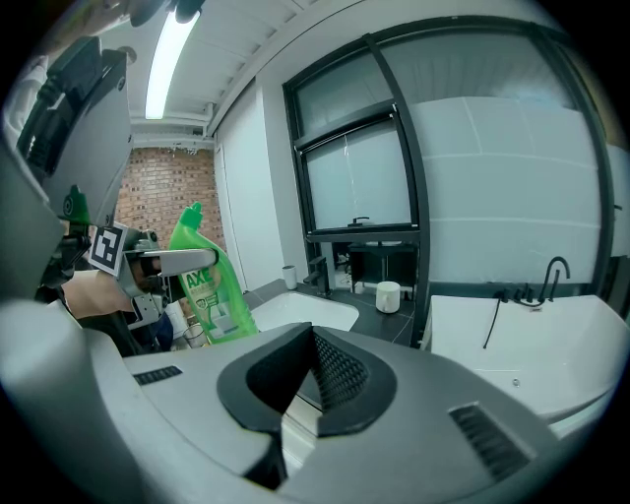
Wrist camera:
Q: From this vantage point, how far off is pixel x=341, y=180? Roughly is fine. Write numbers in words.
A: One hundred eight centimetres.
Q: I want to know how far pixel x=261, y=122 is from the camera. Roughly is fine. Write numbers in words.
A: Ninety-eight centimetres.
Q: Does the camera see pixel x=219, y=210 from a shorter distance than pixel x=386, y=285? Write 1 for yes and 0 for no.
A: 0
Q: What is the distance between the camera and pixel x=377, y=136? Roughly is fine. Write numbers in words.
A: Eighty-two centimetres.
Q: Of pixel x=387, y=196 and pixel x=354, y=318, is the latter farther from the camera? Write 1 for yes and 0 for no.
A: 0
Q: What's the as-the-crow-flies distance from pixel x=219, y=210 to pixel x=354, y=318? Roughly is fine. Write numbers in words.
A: Two hundred twenty-one centimetres.
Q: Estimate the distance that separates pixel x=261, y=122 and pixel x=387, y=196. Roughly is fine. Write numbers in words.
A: One hundred eighteen centimetres.
